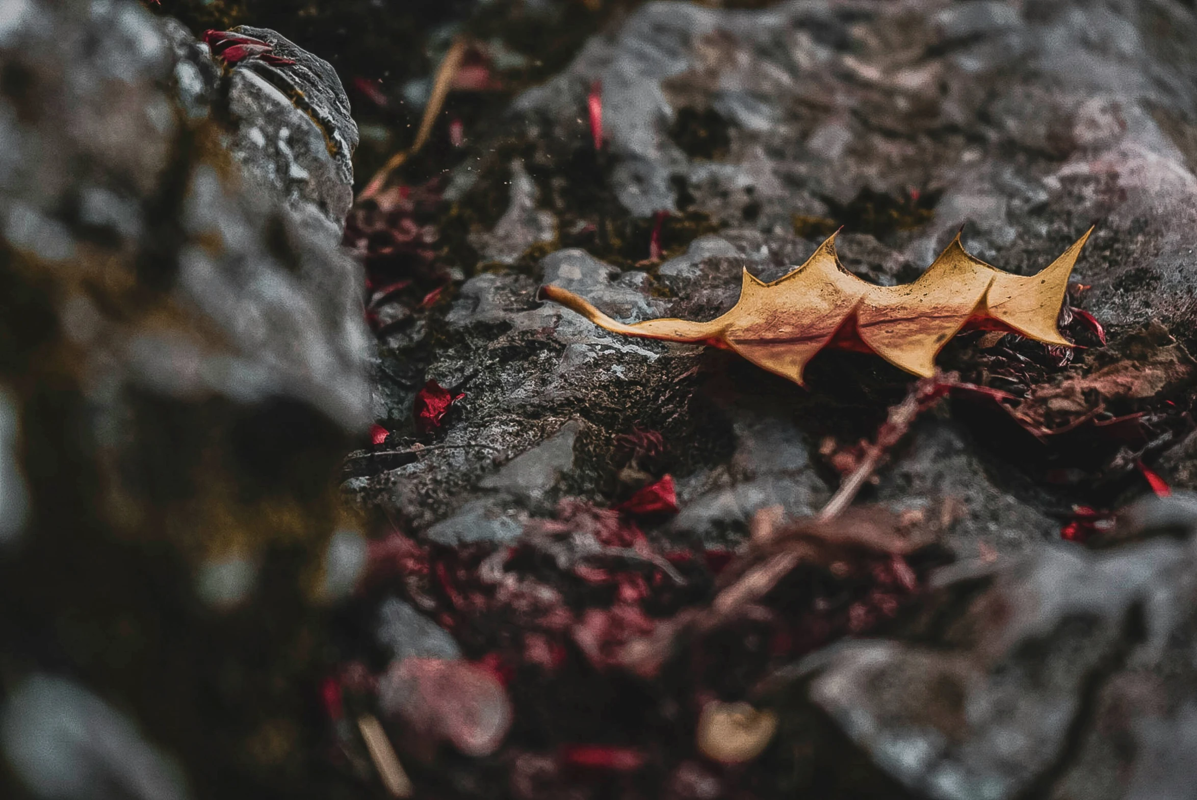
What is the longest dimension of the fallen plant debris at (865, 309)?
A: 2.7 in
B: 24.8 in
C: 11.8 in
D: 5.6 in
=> A
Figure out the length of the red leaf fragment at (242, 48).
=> 0.5 in
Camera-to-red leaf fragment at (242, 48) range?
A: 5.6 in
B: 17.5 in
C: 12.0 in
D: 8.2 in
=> A
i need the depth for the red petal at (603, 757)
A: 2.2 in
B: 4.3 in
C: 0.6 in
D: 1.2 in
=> B
